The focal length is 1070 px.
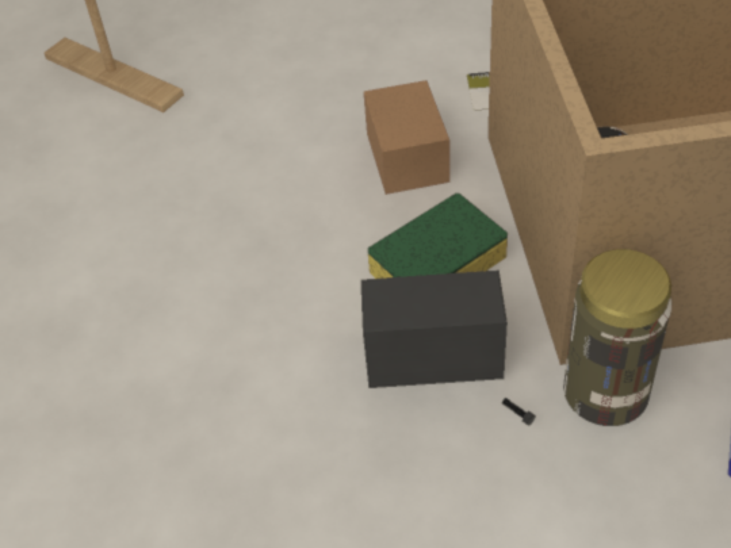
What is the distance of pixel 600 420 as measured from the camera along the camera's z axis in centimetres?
76.3

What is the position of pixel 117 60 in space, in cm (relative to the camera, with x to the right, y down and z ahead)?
(-24.8, -21.3, 106.8)

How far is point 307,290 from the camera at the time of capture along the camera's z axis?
875 mm

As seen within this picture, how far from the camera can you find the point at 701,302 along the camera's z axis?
775 mm

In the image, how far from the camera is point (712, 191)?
26.93 inches

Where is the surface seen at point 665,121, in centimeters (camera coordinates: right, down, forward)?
(27.7, -14.1, 97.4)

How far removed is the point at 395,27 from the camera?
1093 mm

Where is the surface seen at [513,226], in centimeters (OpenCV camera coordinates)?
(12.6, -4.0, 90.6)

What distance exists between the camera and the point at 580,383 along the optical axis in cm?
74.8

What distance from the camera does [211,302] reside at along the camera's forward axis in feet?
2.865

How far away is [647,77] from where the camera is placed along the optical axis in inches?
36.71

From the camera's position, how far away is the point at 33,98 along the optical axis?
3.459 feet
